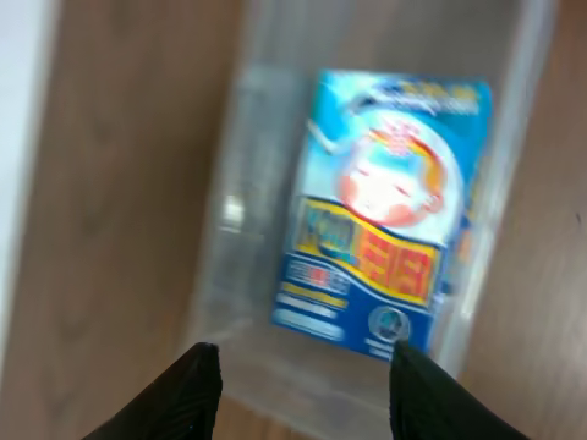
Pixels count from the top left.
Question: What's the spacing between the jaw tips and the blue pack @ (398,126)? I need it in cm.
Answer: 18.2 centimeters.

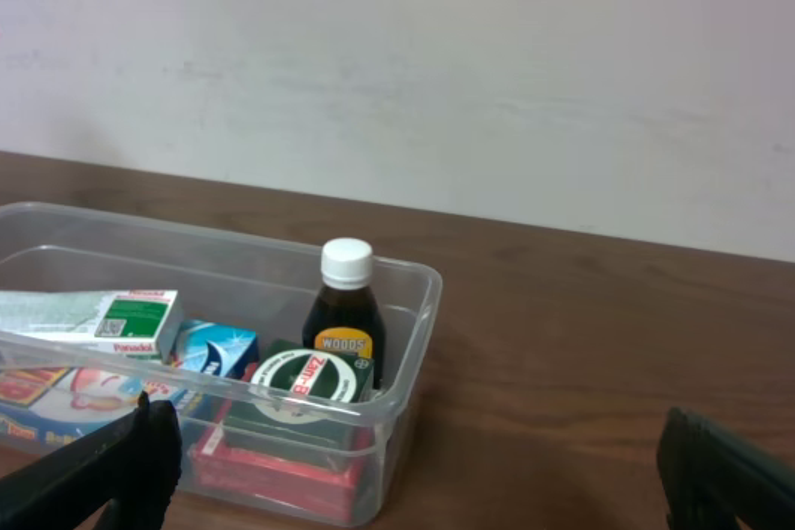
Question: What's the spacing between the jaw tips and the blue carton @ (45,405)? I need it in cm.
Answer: 28.3 centimeters.

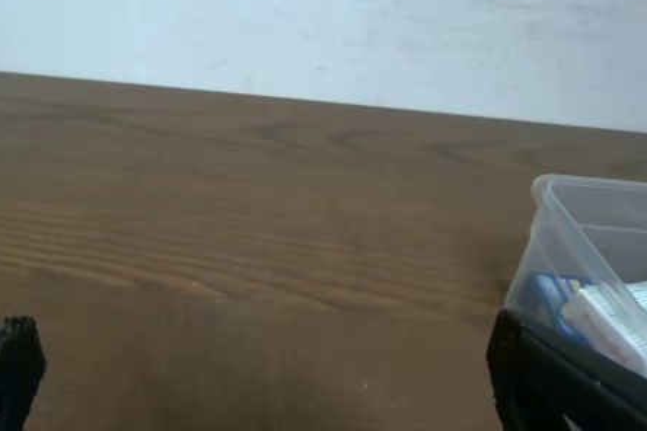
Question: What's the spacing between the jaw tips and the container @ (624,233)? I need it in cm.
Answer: 33.6 centimeters.

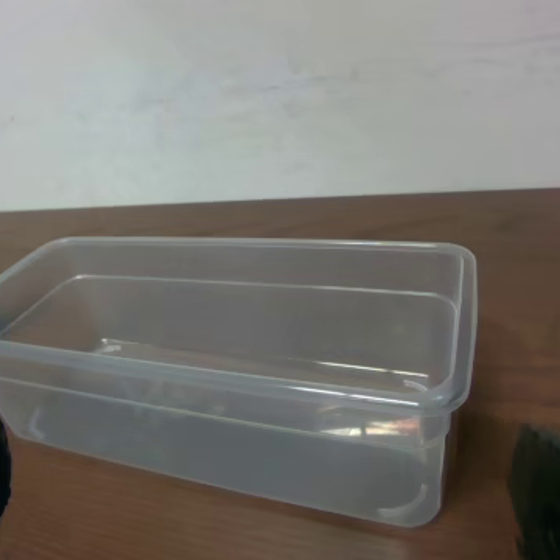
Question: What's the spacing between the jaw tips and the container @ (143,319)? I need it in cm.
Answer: 32.3 centimeters.

